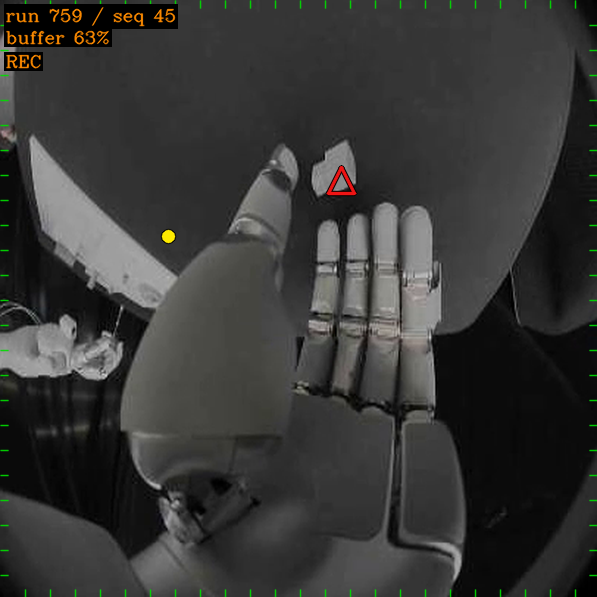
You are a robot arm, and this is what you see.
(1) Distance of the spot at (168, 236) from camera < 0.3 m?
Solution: yes
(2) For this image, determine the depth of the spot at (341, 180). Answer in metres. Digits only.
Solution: 0.110
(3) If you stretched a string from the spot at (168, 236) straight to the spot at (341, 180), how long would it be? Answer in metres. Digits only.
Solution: 0.220
